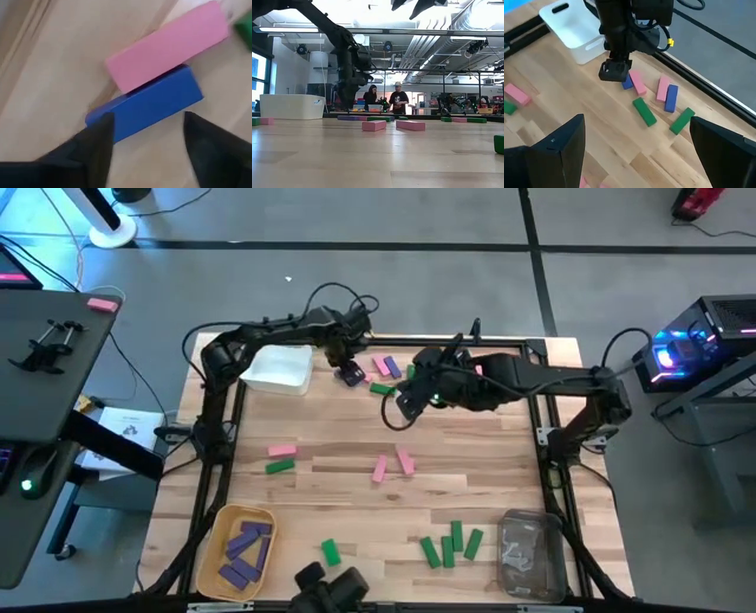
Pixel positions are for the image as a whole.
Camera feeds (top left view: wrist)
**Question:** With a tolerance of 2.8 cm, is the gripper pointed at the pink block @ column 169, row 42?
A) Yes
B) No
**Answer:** B

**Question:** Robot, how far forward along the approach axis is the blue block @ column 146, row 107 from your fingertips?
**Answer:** 2.0 cm

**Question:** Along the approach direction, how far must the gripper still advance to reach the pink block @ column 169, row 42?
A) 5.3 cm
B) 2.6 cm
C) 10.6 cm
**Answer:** B

